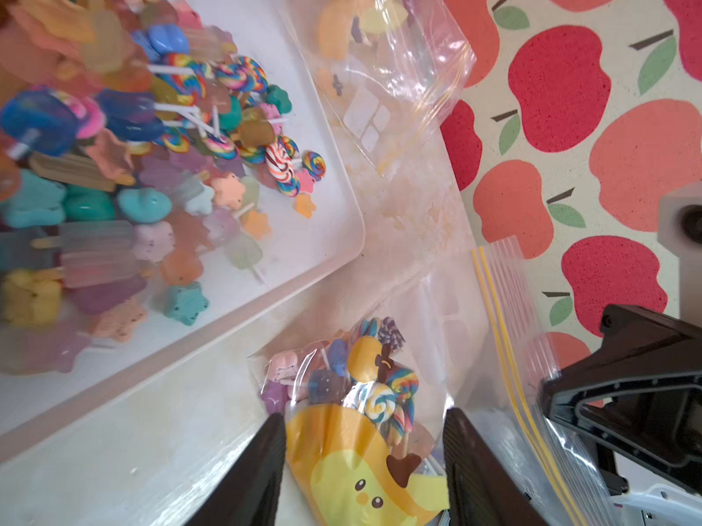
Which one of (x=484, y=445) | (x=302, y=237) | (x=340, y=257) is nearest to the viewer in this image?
(x=484, y=445)

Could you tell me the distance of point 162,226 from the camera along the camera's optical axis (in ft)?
0.537

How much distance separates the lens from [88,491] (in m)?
0.141

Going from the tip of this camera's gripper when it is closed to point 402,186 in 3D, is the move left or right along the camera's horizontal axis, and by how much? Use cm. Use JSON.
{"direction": "right", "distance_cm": 6.8}

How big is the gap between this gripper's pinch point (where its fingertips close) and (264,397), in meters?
0.134

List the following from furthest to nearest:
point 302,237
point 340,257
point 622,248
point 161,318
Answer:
point 622,248 → point 340,257 → point 302,237 → point 161,318

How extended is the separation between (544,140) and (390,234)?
378mm

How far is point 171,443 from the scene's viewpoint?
0.166 m

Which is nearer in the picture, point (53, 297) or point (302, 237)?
point (53, 297)

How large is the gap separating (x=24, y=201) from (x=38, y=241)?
0.016 metres

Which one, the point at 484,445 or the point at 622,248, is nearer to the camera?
the point at 484,445

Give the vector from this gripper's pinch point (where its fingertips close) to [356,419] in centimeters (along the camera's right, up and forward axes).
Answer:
(0.0, -3.4, 7.2)

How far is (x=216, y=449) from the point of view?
7.14 inches

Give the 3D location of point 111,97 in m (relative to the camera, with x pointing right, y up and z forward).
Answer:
(-0.111, 0.072, 0.139)

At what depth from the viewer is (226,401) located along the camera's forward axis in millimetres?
190

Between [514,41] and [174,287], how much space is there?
25.08 inches

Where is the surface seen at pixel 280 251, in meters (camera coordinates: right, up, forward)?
(-0.056, 0.009, 0.236)

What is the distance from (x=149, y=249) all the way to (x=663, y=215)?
0.841 ft

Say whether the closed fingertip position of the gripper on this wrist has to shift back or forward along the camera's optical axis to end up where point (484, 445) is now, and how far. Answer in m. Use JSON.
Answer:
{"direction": "back", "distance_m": 0.019}

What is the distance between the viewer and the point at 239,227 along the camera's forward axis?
20.9cm

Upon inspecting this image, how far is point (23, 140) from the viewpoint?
0.390 feet

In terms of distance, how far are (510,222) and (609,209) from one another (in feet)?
0.502

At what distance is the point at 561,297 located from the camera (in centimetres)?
56.8

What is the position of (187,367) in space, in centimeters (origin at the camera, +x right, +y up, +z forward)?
(-9.6, -5.8, 17.8)

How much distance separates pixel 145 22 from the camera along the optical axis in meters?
0.159

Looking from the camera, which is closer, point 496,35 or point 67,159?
point 67,159

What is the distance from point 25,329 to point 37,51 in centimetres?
10.7
